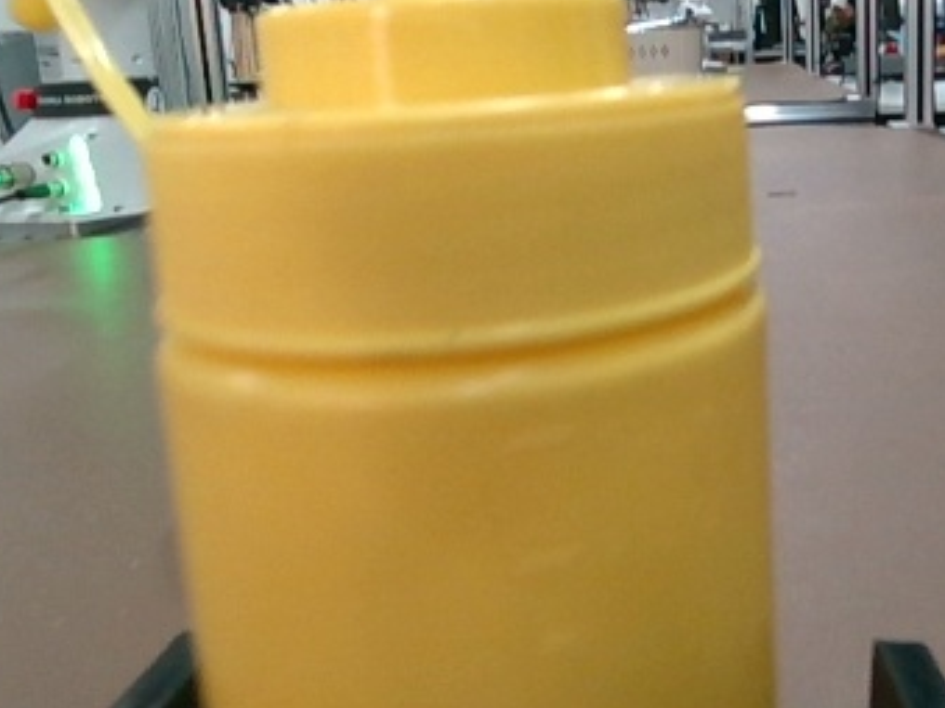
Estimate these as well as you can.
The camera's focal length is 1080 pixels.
What's the horizontal offset of the yellow bottle from the tool tip in this view?
0.3 centimetres left
How far vertically does the yellow bottle sit from the gripper's forward line, in the gripper's own frame?
6.6 centimetres up
